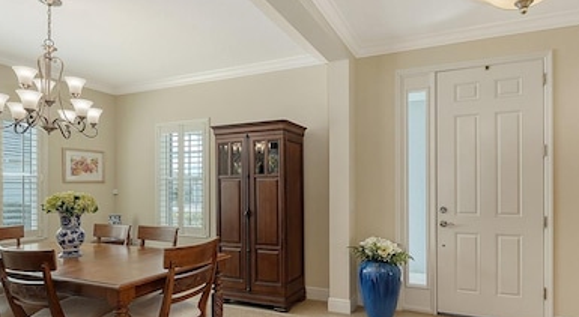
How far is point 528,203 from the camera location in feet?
9.64

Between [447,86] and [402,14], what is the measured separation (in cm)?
81

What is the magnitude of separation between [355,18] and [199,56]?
72.2 inches

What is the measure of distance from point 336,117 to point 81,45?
8.77ft

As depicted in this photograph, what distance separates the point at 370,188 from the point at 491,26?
179 centimetres

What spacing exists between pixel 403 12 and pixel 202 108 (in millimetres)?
2751

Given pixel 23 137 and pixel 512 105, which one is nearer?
pixel 512 105

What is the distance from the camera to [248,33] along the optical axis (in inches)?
139

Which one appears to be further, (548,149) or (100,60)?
(100,60)

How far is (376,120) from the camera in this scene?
11.8 feet

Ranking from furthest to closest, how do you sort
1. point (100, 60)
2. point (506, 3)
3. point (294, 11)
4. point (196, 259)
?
point (100, 60), point (294, 11), point (196, 259), point (506, 3)

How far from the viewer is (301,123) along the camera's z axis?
410cm

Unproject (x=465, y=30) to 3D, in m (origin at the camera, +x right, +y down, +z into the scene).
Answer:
(1.59, -1.13, 3.22)

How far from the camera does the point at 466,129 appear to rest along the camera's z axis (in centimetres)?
322

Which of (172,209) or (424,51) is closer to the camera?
(424,51)

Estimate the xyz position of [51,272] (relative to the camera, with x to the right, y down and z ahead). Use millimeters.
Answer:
(-1400, 690, 2175)

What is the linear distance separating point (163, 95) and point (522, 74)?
4.23m

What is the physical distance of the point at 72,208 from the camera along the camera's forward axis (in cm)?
274

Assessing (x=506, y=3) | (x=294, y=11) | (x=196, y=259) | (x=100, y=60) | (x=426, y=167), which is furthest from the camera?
(x=100, y=60)

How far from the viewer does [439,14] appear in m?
3.00

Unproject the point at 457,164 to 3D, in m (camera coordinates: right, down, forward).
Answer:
(1.58, 0.06, 3.23)

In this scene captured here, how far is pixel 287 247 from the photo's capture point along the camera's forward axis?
3605 millimetres

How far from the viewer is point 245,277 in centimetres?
370
